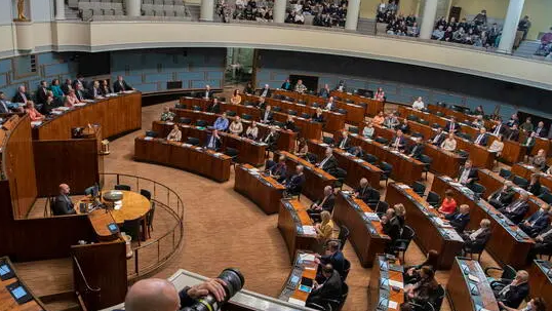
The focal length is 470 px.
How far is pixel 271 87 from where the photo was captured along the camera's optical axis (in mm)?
23783

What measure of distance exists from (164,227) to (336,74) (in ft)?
52.4

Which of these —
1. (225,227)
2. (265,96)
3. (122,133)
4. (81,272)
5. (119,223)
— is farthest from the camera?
(265,96)

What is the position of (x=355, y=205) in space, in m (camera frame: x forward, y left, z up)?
(10.20, -1.72, -1.09)

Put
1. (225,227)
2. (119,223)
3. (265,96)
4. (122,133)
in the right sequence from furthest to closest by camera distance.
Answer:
(265,96) → (122,133) → (225,227) → (119,223)

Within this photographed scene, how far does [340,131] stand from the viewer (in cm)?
1534

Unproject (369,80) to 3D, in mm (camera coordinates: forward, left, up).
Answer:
(23770, -4743, 3796)

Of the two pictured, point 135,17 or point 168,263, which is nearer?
point 168,263

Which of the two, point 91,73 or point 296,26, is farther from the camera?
point 296,26

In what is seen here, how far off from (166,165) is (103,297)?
22.0 feet

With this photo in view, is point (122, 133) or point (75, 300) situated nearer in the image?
point (75, 300)

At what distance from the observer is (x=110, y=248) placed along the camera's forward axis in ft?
23.6

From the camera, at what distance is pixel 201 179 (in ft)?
42.9

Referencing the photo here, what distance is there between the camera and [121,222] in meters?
8.76

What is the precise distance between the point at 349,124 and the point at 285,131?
4904 mm

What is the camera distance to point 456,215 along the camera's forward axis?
33.6ft

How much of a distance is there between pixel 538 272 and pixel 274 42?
615 inches

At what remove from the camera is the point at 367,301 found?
8263mm

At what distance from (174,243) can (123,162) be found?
497 cm

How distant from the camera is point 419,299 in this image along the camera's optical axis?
7.04 meters

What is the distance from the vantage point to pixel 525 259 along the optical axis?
9364 millimetres

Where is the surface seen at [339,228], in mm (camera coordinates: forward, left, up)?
(10897, -1458, -1688)

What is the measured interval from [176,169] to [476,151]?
9369 millimetres
